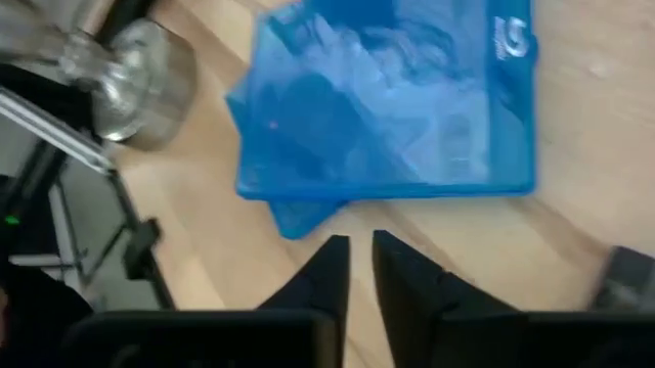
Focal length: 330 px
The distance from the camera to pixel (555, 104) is 15.1cm.
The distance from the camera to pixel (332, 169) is 18.0cm.
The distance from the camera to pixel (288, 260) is 21.8cm.
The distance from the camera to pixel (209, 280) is 25.5cm.
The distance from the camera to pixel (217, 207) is 26.6cm.
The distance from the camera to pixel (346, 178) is 17.3cm.
